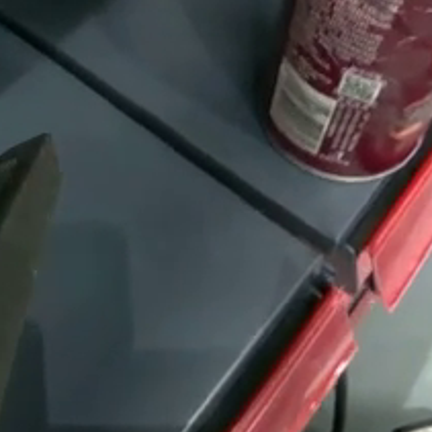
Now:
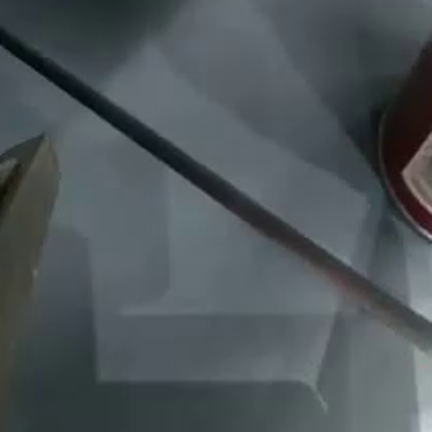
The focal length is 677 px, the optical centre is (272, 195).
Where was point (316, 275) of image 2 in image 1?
[205, 180]
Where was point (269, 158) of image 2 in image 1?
[178, 100]
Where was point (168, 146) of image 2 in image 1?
[105, 89]
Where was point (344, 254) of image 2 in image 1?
[228, 167]
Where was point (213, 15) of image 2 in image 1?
[147, 1]
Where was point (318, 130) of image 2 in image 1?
[217, 82]
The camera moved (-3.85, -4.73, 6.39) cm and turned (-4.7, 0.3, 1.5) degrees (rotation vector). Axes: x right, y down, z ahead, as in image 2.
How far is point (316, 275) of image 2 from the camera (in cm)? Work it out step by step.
Match in image 1: (205, 180)
Lens distortion: small
With the camera's turn undone = (205, 180) rotated by (4.7, -0.3, -1.5) degrees = (200, 126)
Parallax in y = 126 - 275 = -149 px
Pixels from centre = 126 - 195 = -69 px
Depth = (focal length * move down - pixels from centre * move ahead) / parallax = (677 * (-4.73) - (-69) * 6.39) / (-149) = (-3202.21 - (-440.91)) / (-149) = -2761.3 / (-149) = 18.5 cm
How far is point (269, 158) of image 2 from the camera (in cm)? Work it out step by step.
Match in image 1: (178, 100)
Lens distortion: small
With the camera's turn undone = (178, 100) rotated by (4.7, -0.3, -1.5) degrees = (170, 45)
Parallax in y = 45 - 158 = -113 px
Pixels from centre = 45 - 195 = -150 px
Depth = (focal length * move down - pixels from centre * move ahead) / parallax = (677 * (-4.73) - (-150) * 6.39) / (-113) = (-3202.21 - (-958.5)) / (-113) = -2243.71 / (-113) = 19.9 cm
